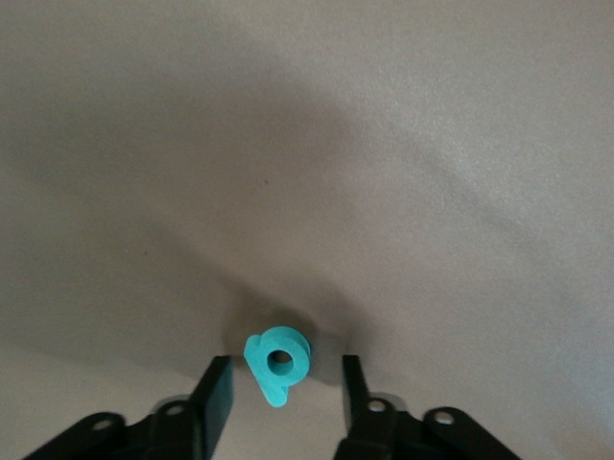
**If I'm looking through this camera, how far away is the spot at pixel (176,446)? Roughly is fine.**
The camera sees the spot at pixel (176,446) at a depth of 9 cm.

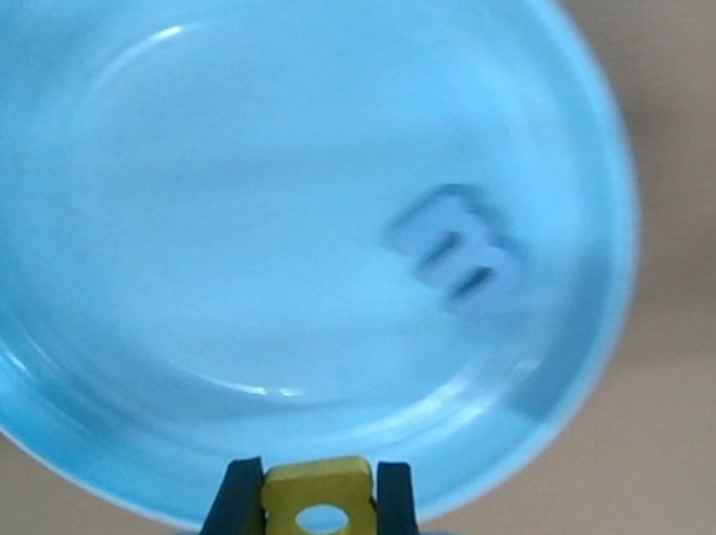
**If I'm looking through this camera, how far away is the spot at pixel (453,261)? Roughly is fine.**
The camera sees the spot at pixel (453,261) at a depth of 20 cm.

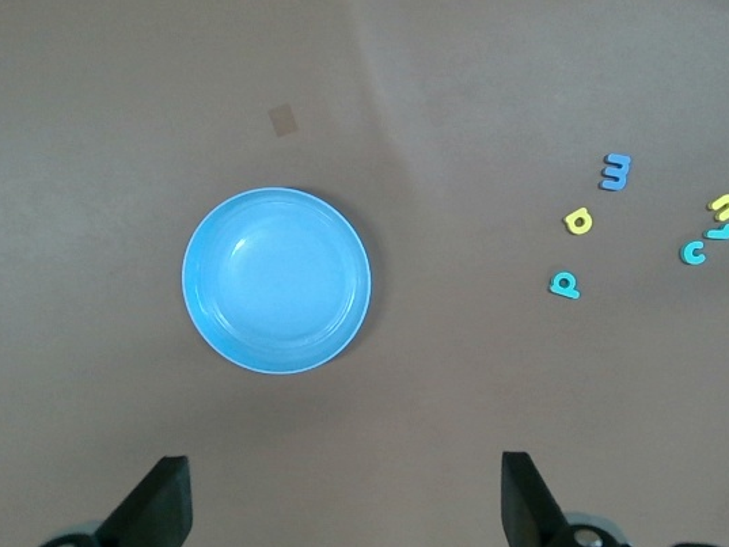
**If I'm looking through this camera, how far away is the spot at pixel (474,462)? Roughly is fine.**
The camera sees the spot at pixel (474,462) at a depth of 60 cm.

